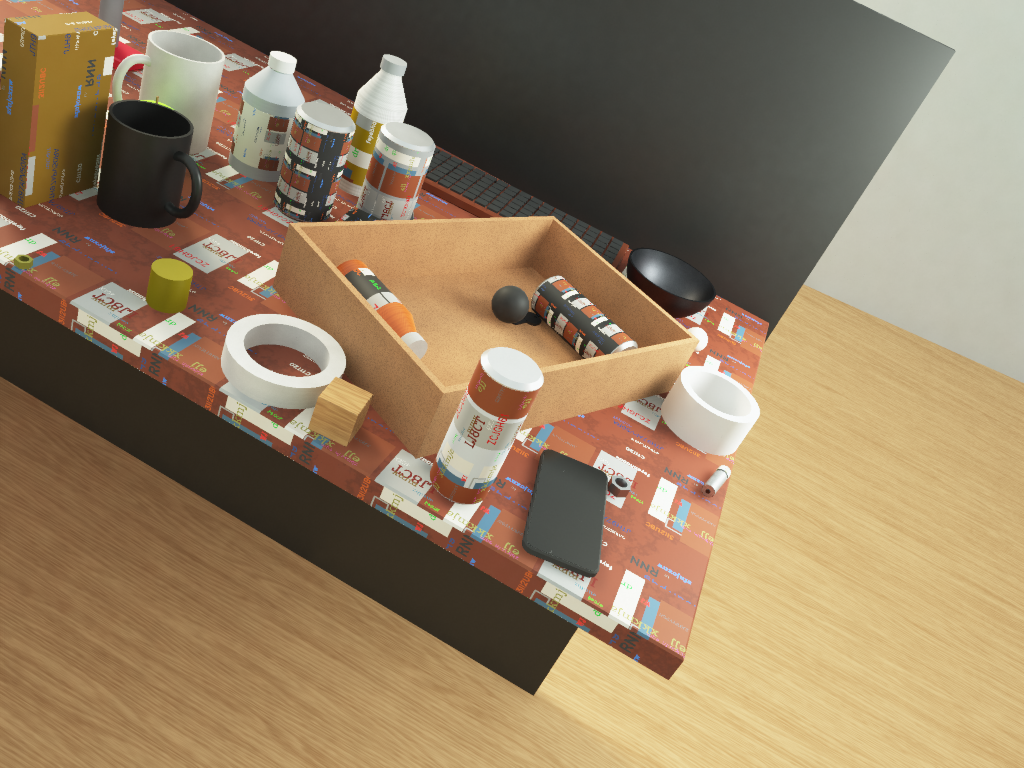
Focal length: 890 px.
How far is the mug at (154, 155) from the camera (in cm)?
90.4
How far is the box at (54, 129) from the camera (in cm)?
82.7
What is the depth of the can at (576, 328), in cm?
100.6
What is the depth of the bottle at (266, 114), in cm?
102.8
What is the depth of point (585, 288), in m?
1.09
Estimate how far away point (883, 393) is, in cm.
370.7
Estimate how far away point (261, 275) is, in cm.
90.8
